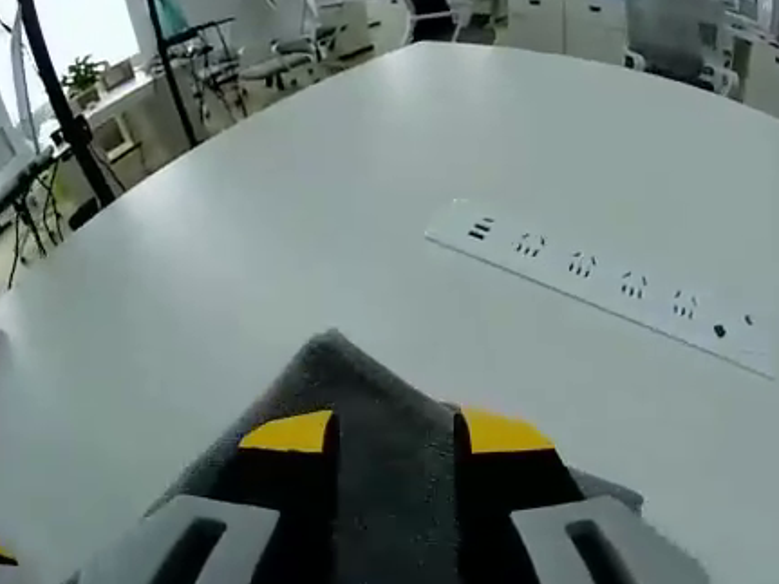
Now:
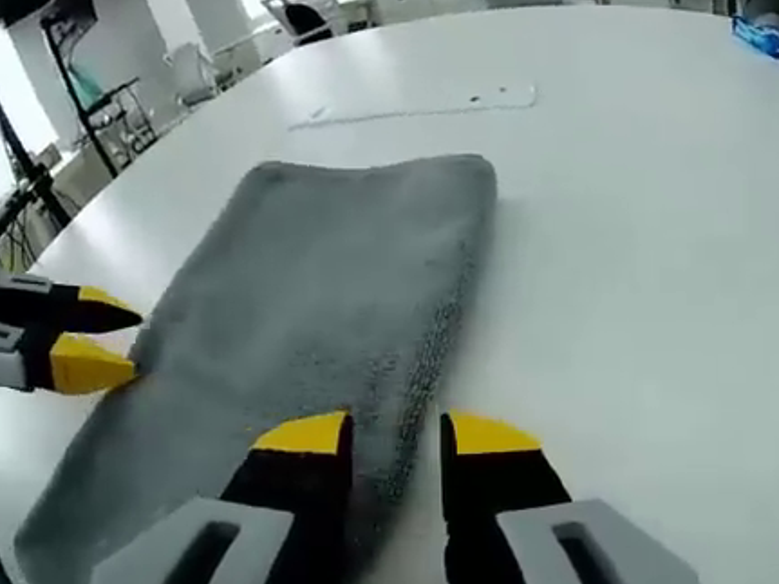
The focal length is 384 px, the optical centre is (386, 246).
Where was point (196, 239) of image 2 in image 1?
hidden
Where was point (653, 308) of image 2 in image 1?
out of view
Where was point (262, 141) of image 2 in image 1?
[390, 250]
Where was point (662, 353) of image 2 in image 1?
out of view
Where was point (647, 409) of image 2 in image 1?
out of view
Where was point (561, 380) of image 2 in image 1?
out of view
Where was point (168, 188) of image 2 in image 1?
[228, 266]
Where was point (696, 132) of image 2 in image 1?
out of view
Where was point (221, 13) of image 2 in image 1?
out of view
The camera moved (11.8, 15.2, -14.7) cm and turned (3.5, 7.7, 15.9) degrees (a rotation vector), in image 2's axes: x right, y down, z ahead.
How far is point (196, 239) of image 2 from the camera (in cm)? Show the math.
Same point in image 1: hidden, so can't triangulate
Depth ≈ 30.8 cm
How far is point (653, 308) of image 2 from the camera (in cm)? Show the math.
Same point in image 1: out of view, so can't triangulate
Depth ≈ 14.4 cm
